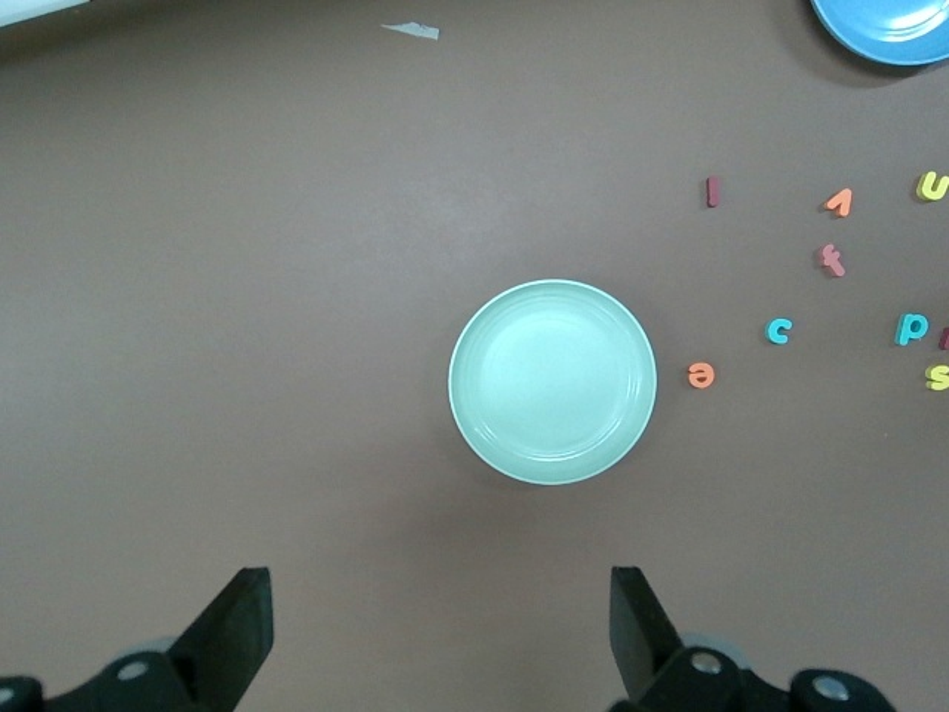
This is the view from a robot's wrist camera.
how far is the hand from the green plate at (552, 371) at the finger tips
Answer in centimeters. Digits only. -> 41.3
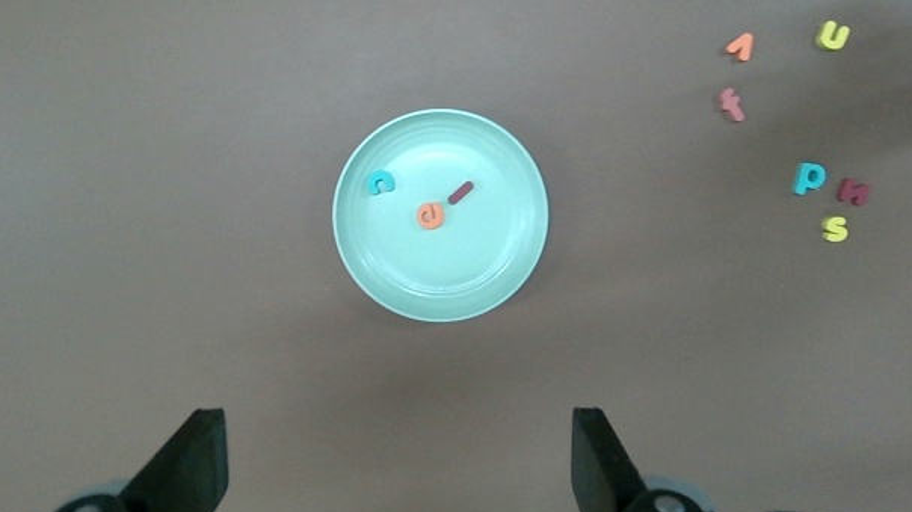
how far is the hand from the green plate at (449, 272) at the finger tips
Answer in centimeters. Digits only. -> 39.8
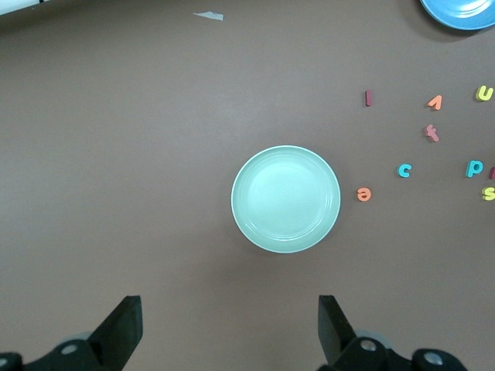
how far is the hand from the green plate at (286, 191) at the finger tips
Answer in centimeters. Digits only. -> 40.8
